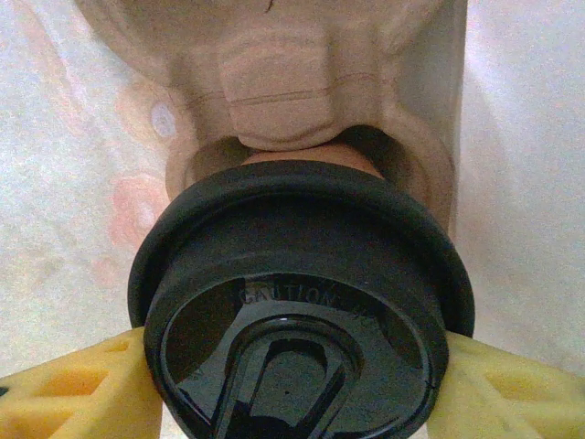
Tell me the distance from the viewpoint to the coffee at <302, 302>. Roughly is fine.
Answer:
70 mm
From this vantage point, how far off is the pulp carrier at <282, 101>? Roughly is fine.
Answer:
109 mm
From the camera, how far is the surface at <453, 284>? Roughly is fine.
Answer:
84 mm
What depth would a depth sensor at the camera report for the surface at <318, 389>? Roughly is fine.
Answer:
78 mm
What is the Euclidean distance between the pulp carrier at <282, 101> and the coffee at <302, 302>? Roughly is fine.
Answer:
65 mm
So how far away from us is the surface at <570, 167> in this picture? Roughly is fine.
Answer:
148 mm
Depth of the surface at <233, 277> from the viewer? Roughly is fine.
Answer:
67 mm
